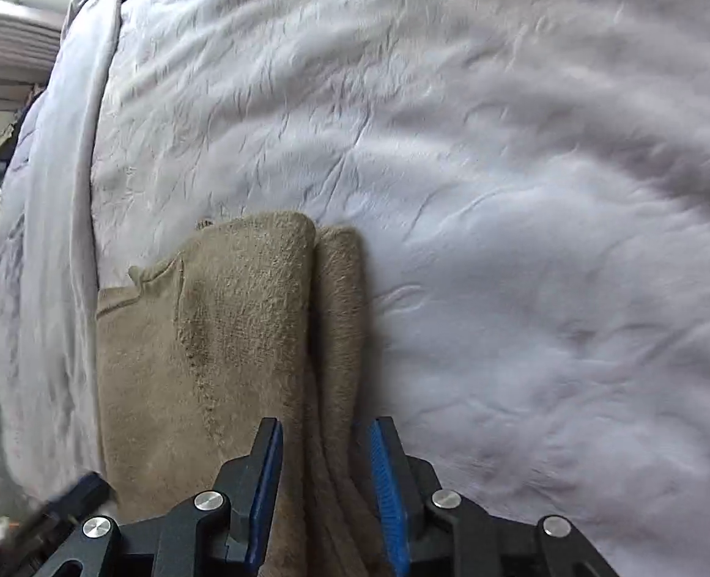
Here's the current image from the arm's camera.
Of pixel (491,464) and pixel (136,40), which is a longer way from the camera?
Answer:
Pixel (136,40)
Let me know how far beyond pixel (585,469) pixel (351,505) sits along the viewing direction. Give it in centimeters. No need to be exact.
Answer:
~4 centimeters
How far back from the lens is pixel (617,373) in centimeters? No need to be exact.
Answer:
~9 centimeters
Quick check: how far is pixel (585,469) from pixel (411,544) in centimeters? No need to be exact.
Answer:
~6 centimeters
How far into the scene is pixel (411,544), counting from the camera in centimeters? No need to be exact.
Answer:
~7 centimeters
